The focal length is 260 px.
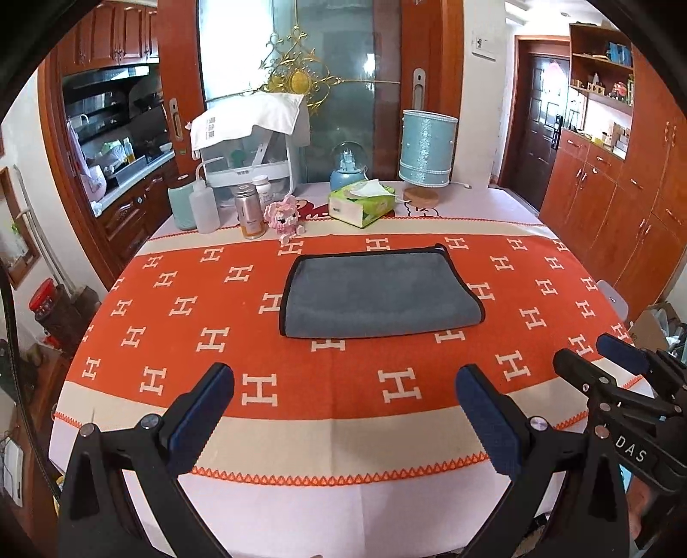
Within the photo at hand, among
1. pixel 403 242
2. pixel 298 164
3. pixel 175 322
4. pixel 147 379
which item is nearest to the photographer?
pixel 147 379

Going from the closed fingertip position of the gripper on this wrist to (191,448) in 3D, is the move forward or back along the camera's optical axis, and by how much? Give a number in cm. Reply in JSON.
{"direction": "back", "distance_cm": 6.3}

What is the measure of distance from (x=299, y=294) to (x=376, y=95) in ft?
2.171

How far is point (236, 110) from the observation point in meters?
0.502

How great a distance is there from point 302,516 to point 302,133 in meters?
0.829

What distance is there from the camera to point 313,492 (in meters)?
0.215

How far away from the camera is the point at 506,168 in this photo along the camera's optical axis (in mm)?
2613

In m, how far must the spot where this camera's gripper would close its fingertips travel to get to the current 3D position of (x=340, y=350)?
0.221

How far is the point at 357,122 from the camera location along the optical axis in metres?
0.700

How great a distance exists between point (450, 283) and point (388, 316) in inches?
5.21

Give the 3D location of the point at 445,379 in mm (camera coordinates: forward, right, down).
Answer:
(308, 132, 114)

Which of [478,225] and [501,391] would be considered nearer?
[501,391]

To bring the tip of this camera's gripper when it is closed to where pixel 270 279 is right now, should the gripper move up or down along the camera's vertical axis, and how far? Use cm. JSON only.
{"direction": "up", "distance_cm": 5.5}

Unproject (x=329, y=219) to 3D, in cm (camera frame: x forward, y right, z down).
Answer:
(60.2, -2.9, -16.8)

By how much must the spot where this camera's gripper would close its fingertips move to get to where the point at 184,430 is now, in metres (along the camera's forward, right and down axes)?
(-0.064, -0.051, 0.011)

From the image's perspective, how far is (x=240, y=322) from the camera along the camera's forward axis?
1.253 feet

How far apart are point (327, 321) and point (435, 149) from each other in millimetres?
477

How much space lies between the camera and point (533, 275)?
0.450 m

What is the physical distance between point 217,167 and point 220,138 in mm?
106

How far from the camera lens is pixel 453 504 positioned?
0.634 feet

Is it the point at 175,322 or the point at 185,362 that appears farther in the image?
the point at 175,322

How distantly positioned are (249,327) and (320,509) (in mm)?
270

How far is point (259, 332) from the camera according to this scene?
0.370 m

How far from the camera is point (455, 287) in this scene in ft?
1.326

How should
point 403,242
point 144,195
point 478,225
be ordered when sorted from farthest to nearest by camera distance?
point 144,195 > point 478,225 > point 403,242

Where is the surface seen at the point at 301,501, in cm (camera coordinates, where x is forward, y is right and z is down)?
(20.7, -4.2, 21.8)
